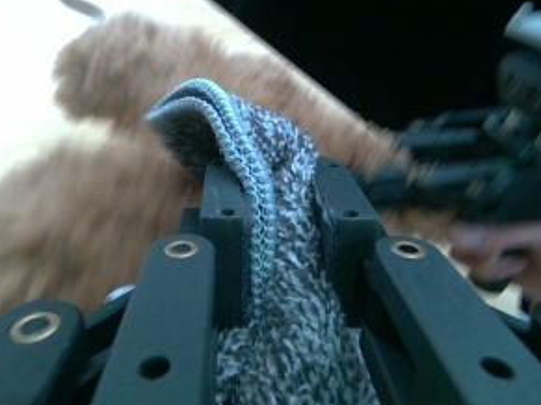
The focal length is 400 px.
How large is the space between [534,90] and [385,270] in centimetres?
16.7

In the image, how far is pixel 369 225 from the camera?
0.085 meters

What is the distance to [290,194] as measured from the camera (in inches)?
3.95

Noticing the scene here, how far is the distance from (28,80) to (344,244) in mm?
298

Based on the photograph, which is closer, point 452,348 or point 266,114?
point 452,348

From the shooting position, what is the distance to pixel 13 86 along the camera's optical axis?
275 mm

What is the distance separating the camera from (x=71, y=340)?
2.27 inches

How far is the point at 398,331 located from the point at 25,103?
0.293 metres

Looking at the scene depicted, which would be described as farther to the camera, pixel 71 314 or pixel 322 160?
pixel 322 160

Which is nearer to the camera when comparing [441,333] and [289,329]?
[441,333]

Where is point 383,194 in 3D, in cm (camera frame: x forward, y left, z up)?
(19.9, -5.5, 0.4)

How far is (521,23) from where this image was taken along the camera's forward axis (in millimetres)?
199

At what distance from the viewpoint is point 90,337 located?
68mm

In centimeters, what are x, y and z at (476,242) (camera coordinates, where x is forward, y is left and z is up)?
(21.5, -10.7, -2.1)

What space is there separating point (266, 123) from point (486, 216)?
138mm

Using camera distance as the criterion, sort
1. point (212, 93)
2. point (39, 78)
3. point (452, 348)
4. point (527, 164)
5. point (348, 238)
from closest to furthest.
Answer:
1. point (452, 348)
2. point (348, 238)
3. point (212, 93)
4. point (527, 164)
5. point (39, 78)

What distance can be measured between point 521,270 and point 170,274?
237 millimetres

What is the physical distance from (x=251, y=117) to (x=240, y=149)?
14 millimetres

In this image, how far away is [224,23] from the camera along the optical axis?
57.7 centimetres

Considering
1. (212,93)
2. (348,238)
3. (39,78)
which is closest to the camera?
(348,238)

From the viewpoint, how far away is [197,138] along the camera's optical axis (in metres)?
0.123

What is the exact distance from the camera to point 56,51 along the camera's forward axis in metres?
0.331

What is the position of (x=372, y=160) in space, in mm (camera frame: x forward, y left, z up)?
(206, -51, 21)
